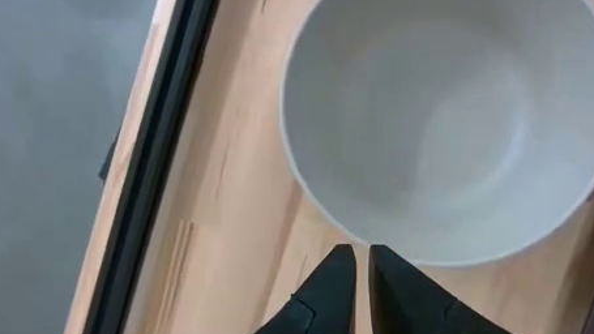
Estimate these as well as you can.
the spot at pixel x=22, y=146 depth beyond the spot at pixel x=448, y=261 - 46.2 inches.
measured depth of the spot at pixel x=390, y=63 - 10.8 inches.
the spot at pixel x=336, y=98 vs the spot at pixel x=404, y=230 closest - The spot at pixel x=404, y=230.
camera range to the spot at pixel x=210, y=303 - 11.7 inches.
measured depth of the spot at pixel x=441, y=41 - 10.6 inches.
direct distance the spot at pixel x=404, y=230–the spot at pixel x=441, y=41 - 5.0 inches.
